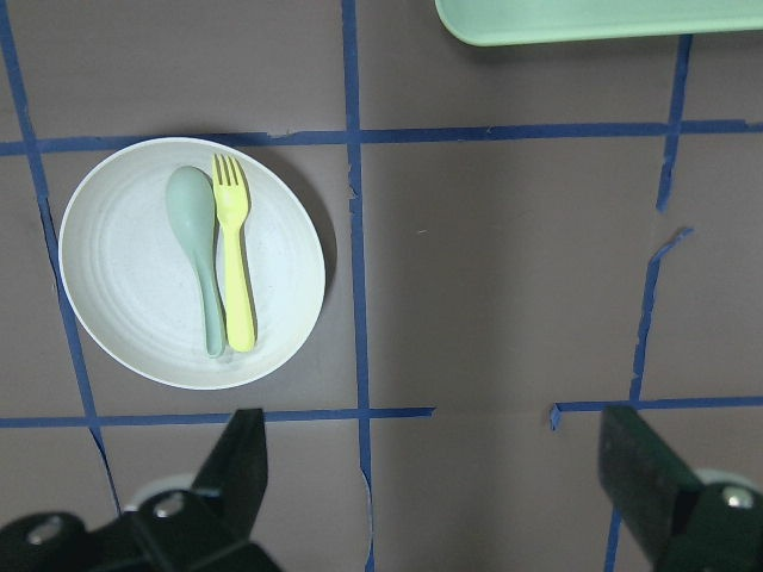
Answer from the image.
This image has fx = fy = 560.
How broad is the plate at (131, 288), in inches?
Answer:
7.8 inches
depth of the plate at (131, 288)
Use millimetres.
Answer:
448 millimetres
